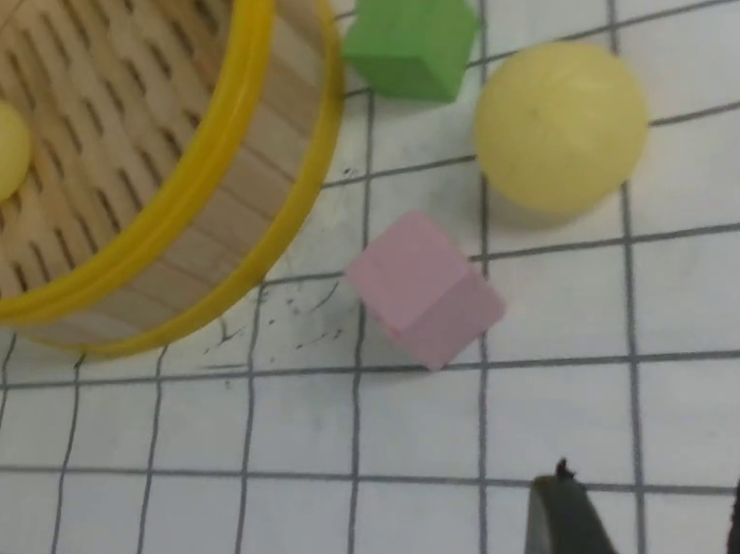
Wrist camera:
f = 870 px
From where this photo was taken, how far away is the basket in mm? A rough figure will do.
386

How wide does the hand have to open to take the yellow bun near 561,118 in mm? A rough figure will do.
53

